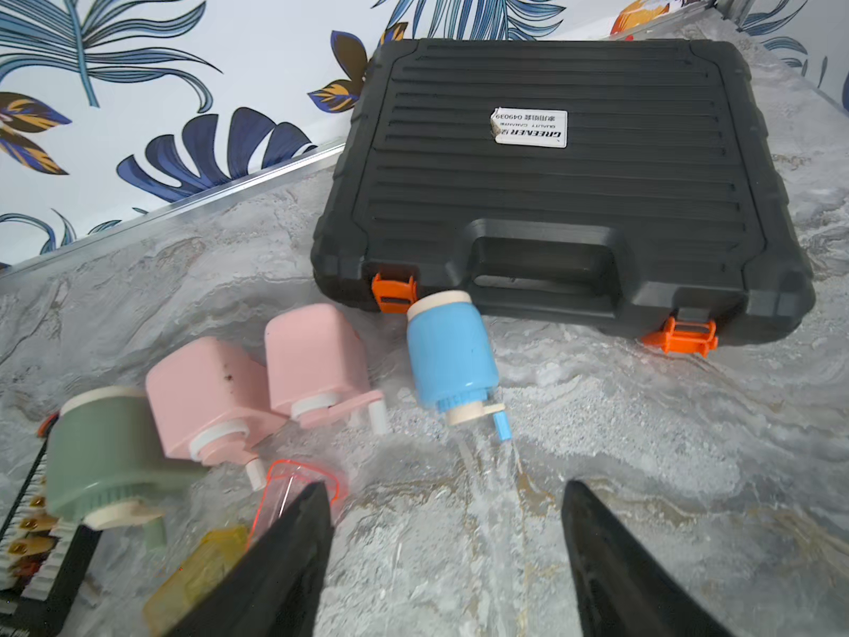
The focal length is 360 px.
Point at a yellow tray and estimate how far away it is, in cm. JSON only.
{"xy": [193, 579], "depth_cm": 25.3}
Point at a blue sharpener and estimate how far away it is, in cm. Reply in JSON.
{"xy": [451, 353], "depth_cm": 22.9}
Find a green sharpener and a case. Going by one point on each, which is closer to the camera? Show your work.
Green sharpener: at (105, 458), depth: about 22.4 cm
Case: at (551, 181), depth: about 28.3 cm
Depths: 22.4 < 28.3
Closer to the camera: green sharpener
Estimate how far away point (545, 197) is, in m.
0.278
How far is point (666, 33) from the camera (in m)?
0.481
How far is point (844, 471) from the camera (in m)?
0.254
